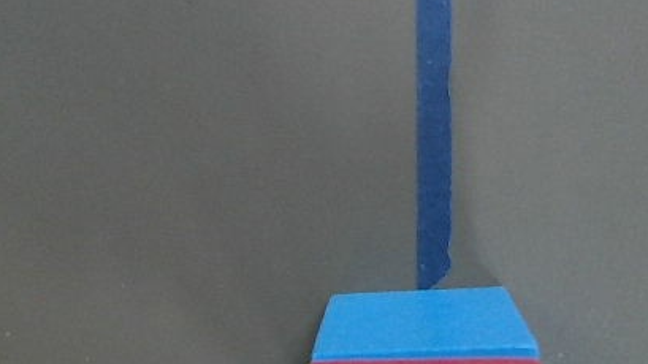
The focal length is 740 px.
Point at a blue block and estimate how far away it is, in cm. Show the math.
Position in the image: (426, 325)
Edge pixels: (322, 324), (523, 322)
Size in pixels = sqrt((523 - 322)^2 + (324 - 322)^2) = 201 px
True size: about 4.9 cm
Depth = focal length * true size / size in pixels = 740 * 4.9 / 201 = 18.0 cm
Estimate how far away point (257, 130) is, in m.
0.210
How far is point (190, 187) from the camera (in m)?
0.211
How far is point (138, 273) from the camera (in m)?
0.212
